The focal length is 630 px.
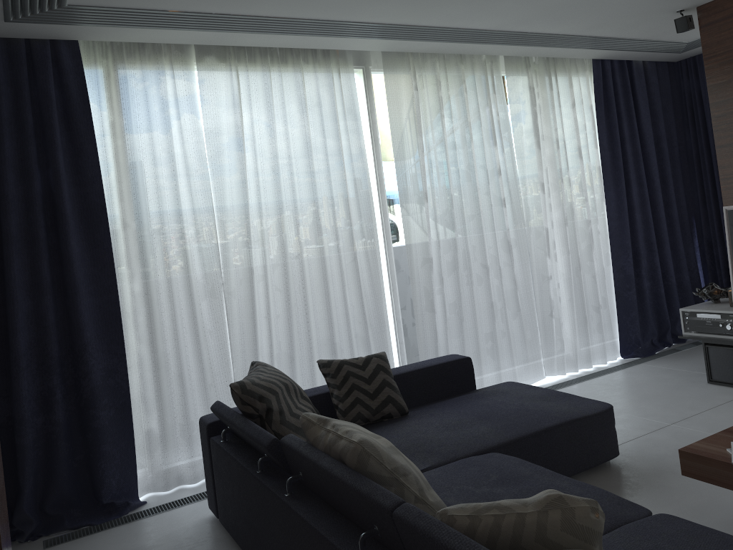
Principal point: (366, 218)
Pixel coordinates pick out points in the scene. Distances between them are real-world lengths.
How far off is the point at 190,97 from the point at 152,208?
71 cm

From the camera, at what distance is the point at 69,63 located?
345 cm

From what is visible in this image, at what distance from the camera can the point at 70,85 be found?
3.43 meters

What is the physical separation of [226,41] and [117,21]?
0.69m

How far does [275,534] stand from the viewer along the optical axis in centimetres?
229

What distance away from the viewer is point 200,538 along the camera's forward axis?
9.68 feet

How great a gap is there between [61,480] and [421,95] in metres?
3.25

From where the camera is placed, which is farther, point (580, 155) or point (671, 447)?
point (580, 155)

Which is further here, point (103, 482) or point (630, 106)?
point (630, 106)

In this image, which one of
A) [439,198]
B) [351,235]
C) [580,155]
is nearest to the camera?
[351,235]

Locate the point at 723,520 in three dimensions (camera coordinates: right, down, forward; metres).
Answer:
(1.43, 1.21, 2.54)

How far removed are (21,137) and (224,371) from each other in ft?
5.60

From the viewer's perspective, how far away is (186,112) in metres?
3.81

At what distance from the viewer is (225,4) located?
3195 mm

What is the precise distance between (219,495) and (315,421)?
1.07 m

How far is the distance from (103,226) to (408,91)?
88.1 inches

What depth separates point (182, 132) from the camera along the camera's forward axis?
3.74m

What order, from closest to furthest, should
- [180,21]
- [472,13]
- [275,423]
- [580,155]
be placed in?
[275,423] < [180,21] < [472,13] < [580,155]

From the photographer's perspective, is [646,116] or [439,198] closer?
[439,198]

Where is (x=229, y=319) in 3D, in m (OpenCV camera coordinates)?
(-0.83, 0.61, 3.81)

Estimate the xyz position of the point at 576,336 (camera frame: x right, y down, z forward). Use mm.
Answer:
(1681, 941, 5060)

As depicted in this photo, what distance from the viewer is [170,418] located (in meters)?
3.63

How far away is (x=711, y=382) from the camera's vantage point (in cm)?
434
